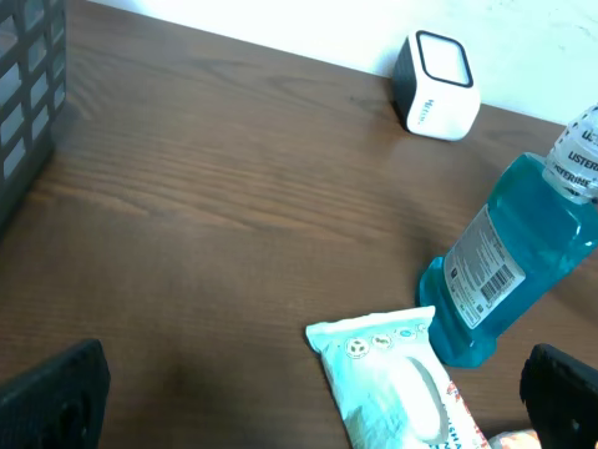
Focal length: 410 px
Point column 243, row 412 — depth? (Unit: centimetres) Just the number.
21.5
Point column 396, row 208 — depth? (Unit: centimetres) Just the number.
37.2
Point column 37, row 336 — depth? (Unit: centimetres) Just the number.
21.7
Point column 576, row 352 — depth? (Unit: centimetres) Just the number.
30.2
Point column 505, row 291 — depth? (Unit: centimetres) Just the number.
21.8
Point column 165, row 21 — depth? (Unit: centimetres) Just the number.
51.8
